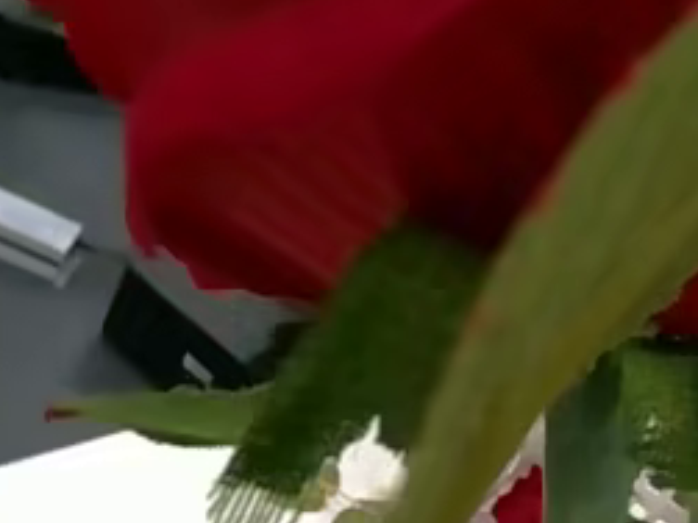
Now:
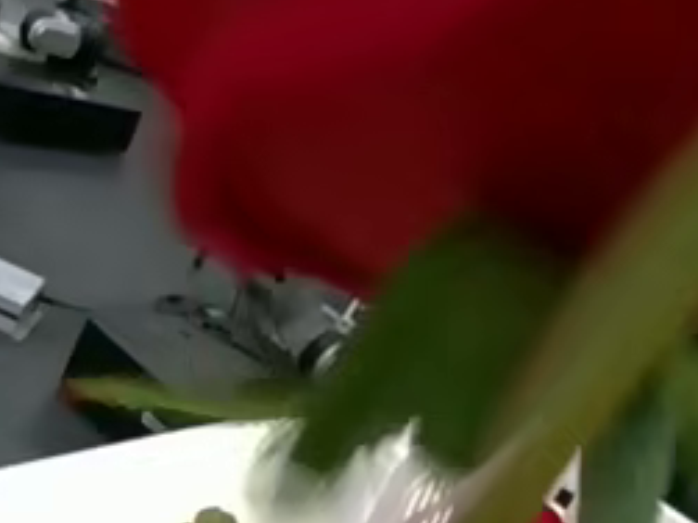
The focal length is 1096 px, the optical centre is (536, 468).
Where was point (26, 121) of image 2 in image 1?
[49, 63]
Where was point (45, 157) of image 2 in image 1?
[69, 100]
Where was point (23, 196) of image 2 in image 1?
[51, 140]
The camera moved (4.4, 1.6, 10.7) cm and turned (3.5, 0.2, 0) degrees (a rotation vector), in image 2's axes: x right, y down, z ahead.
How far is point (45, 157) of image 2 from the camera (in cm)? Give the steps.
Match in image 1: (69, 100)
Lens distortion: small
Without the rotation = (69, 100) rotated by (-3.5, -0.2, 0) degrees = (73, 173)
Parallax in x = 73 - 45 = 28 px
Pixels from centre = 73 - 536 = -463 px
Depth = (focal length * move right - pixels from centre * move ahead) / parallax = (1096 * 4.4 - (-463) * 10.7) / 28 = (4822.4 - (-4954.1)) / 28 = 9776.5 / 28 = 349.2 cm
